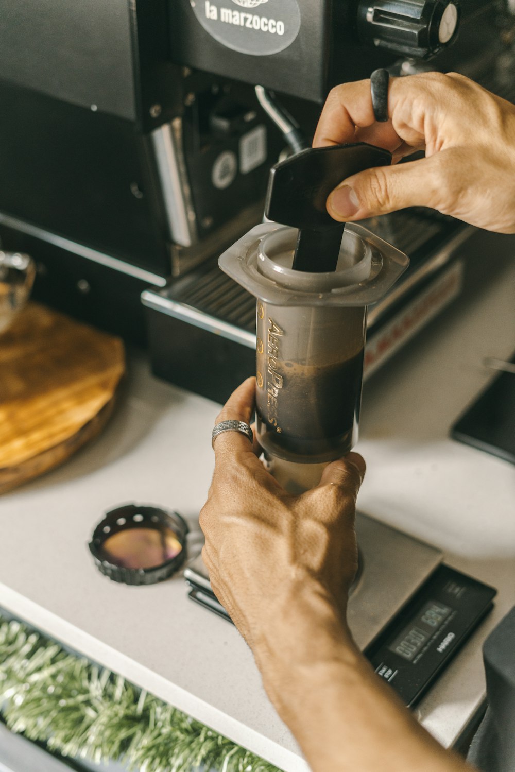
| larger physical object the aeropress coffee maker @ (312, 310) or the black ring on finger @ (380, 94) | aeropress coffee maker |
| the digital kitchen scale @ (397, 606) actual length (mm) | 167 |
